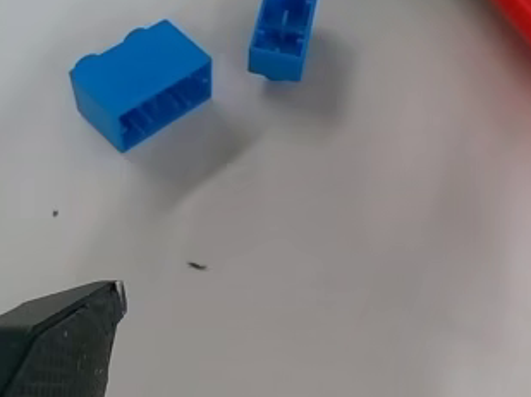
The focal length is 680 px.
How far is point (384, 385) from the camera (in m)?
0.16
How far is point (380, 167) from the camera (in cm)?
18.6
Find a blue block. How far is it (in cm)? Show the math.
Position in the image: (136, 86)
Edges: (85, 116), (197, 47)
Apparent span = sqrt((197 - 85)**2 + (116 - 47)**2) = 132 px
Actual span ~ 3.5 cm
Distance = focal length * actual span / apparent span = 680 * 3.5 / 132 = 18.0 cm
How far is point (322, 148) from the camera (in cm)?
18.7
